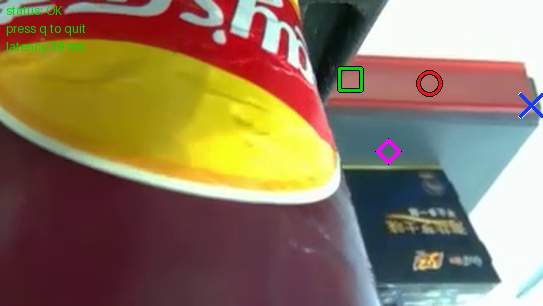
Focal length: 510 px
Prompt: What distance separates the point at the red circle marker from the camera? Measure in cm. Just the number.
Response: 36.7

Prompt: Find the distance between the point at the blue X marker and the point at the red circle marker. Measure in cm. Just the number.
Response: 7.2

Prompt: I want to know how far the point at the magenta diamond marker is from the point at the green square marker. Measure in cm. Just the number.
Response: 6.2

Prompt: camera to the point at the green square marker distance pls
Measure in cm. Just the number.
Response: 35.5

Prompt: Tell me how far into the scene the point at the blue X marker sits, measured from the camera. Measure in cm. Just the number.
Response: 38.0

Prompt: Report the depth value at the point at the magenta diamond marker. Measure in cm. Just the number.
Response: 38.2

